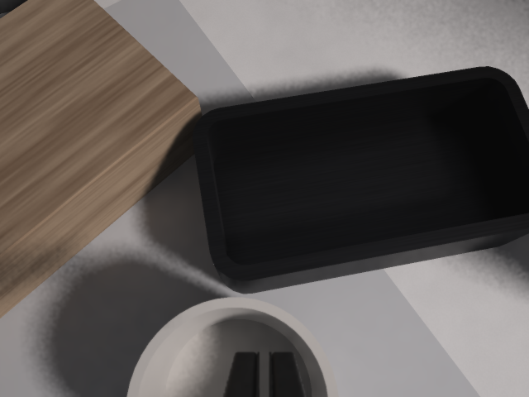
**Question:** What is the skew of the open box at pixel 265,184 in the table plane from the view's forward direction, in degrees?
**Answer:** roughly 77°

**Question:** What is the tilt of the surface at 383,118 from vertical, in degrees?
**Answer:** roughly 0°

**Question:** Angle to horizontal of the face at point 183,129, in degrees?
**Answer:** roughly 90°

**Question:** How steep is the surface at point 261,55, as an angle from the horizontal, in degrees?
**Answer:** roughly 0°

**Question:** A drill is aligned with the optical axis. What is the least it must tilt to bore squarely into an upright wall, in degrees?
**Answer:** roughly 71°

